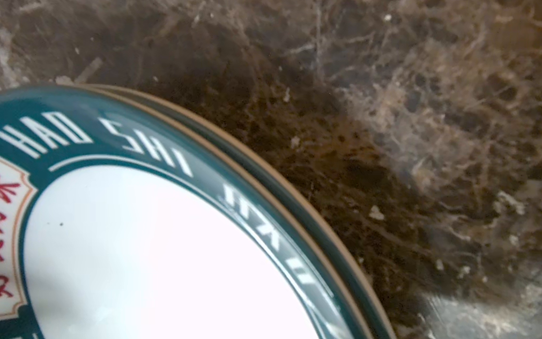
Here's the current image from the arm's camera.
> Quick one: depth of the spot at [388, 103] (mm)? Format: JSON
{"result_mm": 98}
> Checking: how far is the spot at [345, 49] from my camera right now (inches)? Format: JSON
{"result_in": 4.0}
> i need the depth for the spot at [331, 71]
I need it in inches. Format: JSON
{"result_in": 4.1}
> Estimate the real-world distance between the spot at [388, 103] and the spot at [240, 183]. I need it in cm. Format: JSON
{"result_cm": 4.5}
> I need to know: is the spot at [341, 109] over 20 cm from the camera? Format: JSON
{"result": false}
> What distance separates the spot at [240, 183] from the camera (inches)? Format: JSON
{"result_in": 3.6}
